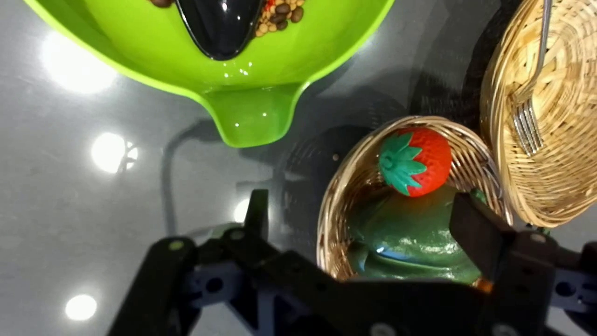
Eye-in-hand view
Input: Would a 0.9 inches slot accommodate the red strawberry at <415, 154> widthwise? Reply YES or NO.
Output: NO
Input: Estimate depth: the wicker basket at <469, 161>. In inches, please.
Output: Its depth is about 10.2 inches.
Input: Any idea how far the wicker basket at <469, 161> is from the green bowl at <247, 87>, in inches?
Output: ~6.9 inches
